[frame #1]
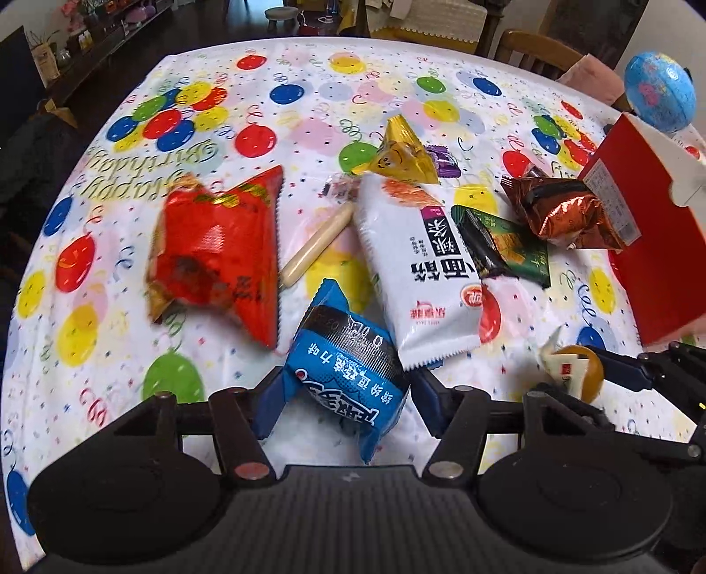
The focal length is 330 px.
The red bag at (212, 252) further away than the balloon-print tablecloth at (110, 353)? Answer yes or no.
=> No.
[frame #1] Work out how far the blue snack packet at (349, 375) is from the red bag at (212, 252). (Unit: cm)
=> Approx. 8.9 centimetres.
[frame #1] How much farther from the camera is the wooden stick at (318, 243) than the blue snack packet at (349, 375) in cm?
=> Approx. 8.5 centimetres.
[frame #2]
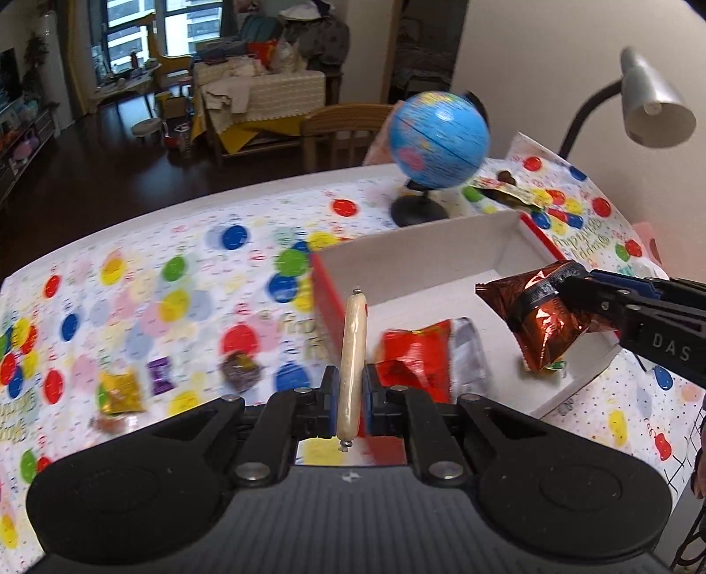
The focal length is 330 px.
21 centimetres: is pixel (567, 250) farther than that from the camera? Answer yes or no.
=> Yes.
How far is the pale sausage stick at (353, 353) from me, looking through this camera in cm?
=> Approx. 13.9 centimetres.
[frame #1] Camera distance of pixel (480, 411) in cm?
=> Approx. 8.6 centimetres.
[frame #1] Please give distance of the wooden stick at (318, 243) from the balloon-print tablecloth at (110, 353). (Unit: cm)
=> Approx. 16.3 centimetres.
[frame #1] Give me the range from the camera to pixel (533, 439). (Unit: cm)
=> Approx. 6.6 centimetres.
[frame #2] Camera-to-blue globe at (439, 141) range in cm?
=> Approx. 36.2 centimetres.
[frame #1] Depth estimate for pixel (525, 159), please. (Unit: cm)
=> Approx. 30.3 centimetres.
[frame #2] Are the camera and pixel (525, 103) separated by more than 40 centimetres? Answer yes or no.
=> Yes.
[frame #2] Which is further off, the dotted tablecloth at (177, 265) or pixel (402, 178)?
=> Pixel (402, 178).
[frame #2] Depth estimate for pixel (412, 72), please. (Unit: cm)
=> Approx. 279.7 centimetres.
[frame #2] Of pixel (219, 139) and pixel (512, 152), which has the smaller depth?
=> Pixel (512, 152).
